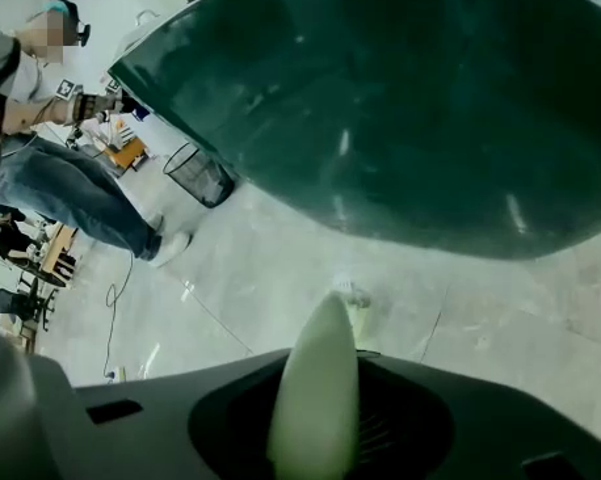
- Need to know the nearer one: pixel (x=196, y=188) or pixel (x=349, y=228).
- Pixel (x=349, y=228).
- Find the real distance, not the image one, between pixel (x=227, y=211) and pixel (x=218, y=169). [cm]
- 21.3cm.
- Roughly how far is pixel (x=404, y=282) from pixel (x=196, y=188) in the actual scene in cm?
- 92.9cm.
